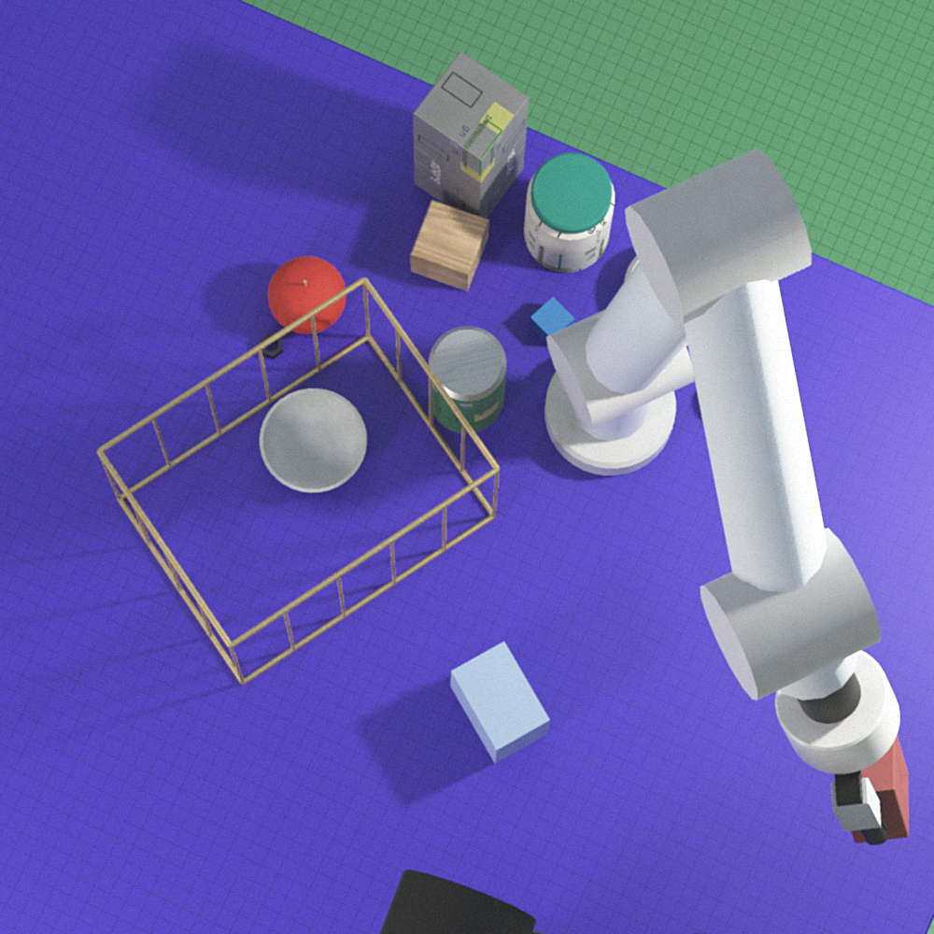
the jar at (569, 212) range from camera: 9 feet
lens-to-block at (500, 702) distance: 9 feet
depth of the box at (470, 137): 9 feet
